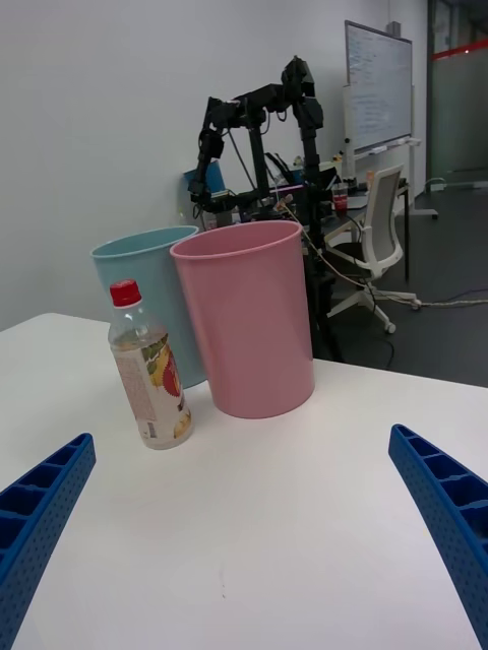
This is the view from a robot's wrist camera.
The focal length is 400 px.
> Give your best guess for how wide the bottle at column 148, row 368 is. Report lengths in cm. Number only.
6
